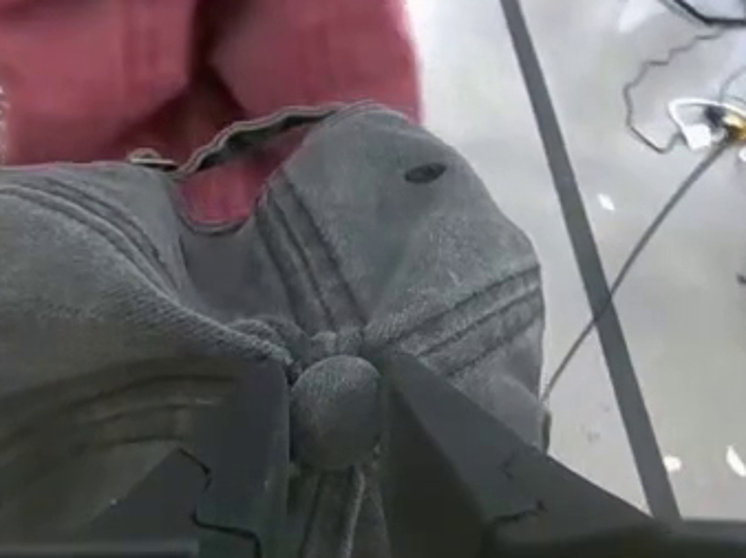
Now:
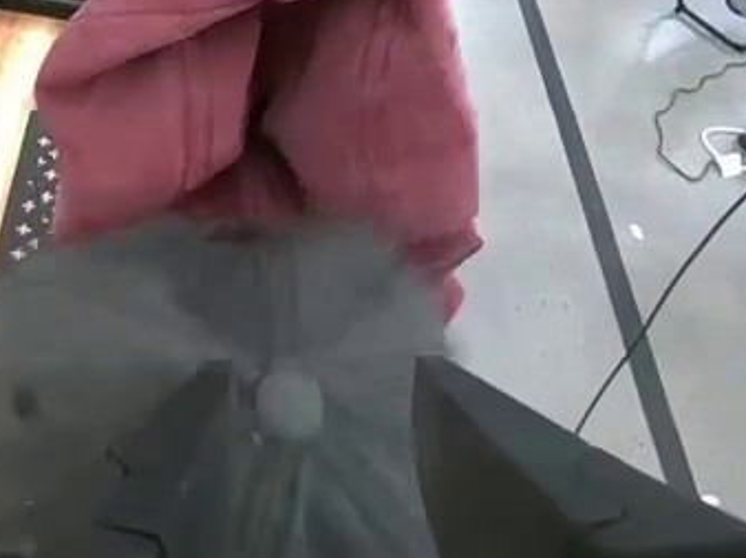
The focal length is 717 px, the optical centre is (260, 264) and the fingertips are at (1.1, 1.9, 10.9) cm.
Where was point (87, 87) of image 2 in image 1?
[27, 9]
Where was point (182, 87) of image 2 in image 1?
[124, 13]
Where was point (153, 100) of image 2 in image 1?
[95, 26]
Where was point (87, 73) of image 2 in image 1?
out of view
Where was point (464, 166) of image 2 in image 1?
[407, 96]
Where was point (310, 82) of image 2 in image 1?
[254, 13]
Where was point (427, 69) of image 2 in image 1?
out of view
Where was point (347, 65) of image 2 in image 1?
out of view
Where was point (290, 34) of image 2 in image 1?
out of view
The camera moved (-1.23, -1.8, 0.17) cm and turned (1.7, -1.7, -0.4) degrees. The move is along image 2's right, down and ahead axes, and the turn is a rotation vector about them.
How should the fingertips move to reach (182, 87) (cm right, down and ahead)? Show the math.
Match in image 1: (124, 13)
Lens distortion: small
Without the rotation = (124, 13) rotated by (-1.7, 1.7, 0.4) degrees = (149, 37)
Shift in y = 37 - 87 = -50 px
Pixels from centre = 37 - 264 = -227 px
Depth = (focal length * move down - pixels from centre * move ahead) / shift = (717 * (-1.8) - (-227) * 0.17) / (-50) = (-1290.6 - (-38.59)) / (-50) = -1252.01 / (-50) = 25.0 cm
Right of the camera = (x - centre x) * depth / focal length = (182 - 260) * 25.0 / 717 = -2.7 cm
Down from the camera = (y - centre y) * depth / focal length = (87 - 264) * 25.0 / 717 = -6.2 cm
From the fingertips = (right, down, depth) - fingertips = (-2.7, -6.2, 25.0) - (1.1, 1.9, 10.9) = (-3.8, -8.1, 14.1) cm
Is that point where the fingertips would close? no
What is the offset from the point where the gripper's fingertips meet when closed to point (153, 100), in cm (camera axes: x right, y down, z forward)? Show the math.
Match in image 1: (95, 26)
Lens distortion: small
Without the rotation = (95, 26) rotated by (-1.7, 1.7, 0.4) degrees = (120, 50)
Shift in y = 50 - 100 = -50 px
Pixels from centre = 50 - 264 = -214 px
Depth = (focal length * move down - pixels from centre * move ahead) / shift = (717 * (-1.8) - (-214) * 0.17) / (-50) = (-1290.6 - (-36.38)) / (-50) = -1254.22 / (-50) = 25.1 cm
Right of the camera = (x - centre x) * depth / focal length = (153 - 260) * 25.1 / 717 = -3.7 cm
Down from the camera = (y - centre y) * depth / focal length = (100 - 264) * 25.1 / 717 = -5.7 cm
From the fingertips = (right, down, depth) - fingertips = (-3.7, -5.7, 25.1) - (1.1, 1.9, 10.9) = (-4.8, -7.6, 14.2) cm
Is that point where the fingertips would close? no
